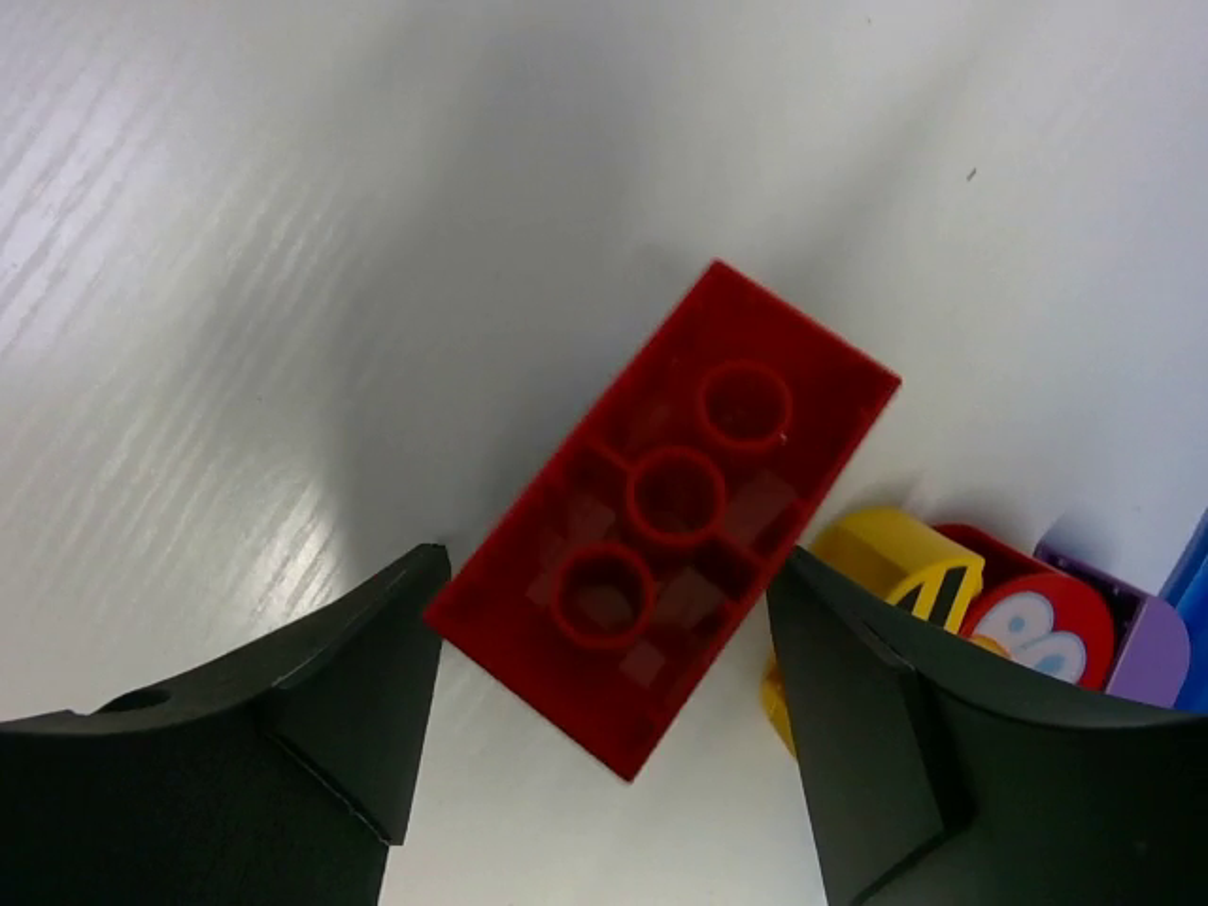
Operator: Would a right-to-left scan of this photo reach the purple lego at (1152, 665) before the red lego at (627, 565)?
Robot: yes
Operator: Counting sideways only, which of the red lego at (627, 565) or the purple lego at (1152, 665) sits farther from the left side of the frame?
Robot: the purple lego
